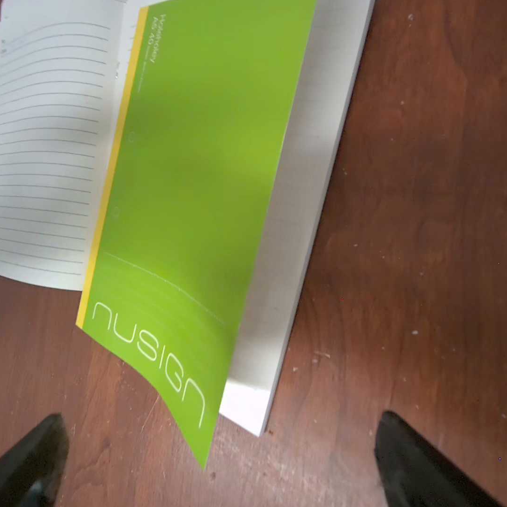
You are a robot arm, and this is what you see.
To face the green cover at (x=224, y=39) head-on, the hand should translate 0 inches to the left and 4 inches up.
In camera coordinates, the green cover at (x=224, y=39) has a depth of 6 inches.
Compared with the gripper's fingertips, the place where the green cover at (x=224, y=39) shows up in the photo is higher.
